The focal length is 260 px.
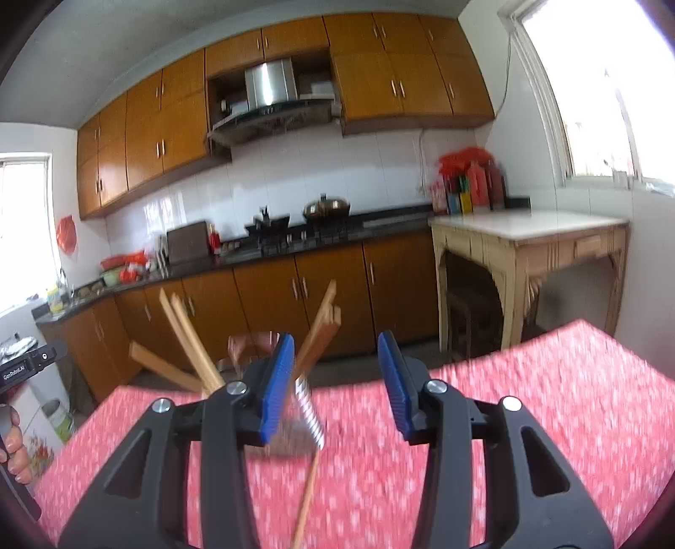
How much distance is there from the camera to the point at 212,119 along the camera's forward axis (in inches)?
55.78

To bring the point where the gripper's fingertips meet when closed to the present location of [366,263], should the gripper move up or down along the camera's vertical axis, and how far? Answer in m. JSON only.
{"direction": "up", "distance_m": 0.105}

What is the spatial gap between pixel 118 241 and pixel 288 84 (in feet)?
7.10

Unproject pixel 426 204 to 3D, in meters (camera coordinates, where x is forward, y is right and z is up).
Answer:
(1.877, 0.694, 0.551)

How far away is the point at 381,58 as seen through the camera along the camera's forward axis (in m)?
1.26

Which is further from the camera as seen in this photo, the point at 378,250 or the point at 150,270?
the point at 150,270

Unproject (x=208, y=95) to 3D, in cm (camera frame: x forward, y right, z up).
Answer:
(131.7, -89.5, 125.7)

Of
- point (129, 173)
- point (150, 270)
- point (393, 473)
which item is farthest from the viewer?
point (150, 270)

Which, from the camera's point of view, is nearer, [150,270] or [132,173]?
[132,173]

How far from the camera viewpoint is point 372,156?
179.5cm

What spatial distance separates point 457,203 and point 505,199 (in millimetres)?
381

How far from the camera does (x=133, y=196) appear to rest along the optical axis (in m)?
1.62

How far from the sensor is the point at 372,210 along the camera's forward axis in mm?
1895

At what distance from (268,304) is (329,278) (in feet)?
1.28

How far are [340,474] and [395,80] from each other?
1.89 m

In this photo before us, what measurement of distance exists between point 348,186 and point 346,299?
0.88 m

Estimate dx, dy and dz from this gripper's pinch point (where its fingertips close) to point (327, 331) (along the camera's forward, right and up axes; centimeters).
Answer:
(10.8, -1.0, -1.5)

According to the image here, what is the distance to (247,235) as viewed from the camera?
1.92 m

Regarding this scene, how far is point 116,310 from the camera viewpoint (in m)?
1.45

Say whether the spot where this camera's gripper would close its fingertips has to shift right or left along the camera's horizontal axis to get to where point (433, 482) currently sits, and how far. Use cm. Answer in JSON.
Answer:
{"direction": "right", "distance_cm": 2.1}

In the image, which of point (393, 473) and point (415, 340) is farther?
point (415, 340)

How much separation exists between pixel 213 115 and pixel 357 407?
1.93 meters

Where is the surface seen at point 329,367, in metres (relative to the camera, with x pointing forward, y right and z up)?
(1.544, -0.043, -0.567)

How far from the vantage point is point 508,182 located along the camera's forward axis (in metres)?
1.50

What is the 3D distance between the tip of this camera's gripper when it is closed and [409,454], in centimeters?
26.9

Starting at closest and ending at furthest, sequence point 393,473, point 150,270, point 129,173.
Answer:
point 393,473 → point 129,173 → point 150,270

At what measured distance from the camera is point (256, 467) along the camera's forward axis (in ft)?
0.93
